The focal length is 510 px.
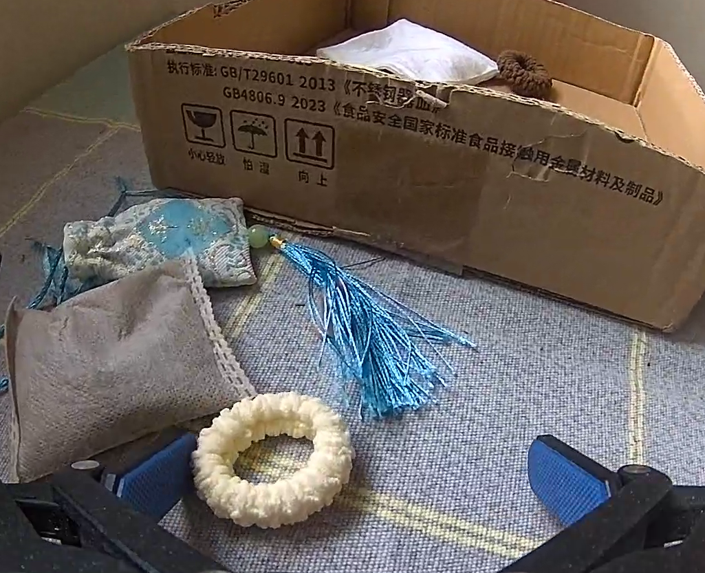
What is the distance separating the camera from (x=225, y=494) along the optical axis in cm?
12.6

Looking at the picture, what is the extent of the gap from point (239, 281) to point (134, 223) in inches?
1.93

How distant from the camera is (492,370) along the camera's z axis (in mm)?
177

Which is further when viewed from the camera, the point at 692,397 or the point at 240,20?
the point at 240,20

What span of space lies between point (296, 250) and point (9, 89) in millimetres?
298

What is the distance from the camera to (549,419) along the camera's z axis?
0.16 meters

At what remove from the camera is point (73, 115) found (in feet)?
0.97

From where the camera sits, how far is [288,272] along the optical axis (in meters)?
0.20

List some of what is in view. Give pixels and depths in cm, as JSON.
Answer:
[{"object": "brown scrunchie", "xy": [524, 73], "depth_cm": 30.0}, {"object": "blue tassel", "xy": [376, 341], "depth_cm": 17.4}, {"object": "grey pouch", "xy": [108, 355], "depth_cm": 14.7}, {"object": "white pouch", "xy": [410, 52], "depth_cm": 29.9}, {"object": "open cardboard box", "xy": [452, 190], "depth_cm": 17.9}, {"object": "cream scrunchie", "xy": [273, 458], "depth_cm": 14.9}]

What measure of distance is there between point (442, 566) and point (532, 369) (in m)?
0.08

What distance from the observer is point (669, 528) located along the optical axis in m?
0.07

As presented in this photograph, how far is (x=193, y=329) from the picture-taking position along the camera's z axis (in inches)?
6.41

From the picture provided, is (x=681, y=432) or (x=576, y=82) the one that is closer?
(x=681, y=432)

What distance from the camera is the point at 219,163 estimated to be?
0.21 meters

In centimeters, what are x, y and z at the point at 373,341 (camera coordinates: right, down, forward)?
(0.7, 1.9, 17.4)

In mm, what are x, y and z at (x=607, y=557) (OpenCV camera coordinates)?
(36, 38, 59)

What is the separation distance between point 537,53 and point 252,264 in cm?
28.3

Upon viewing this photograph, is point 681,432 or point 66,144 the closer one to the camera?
point 681,432
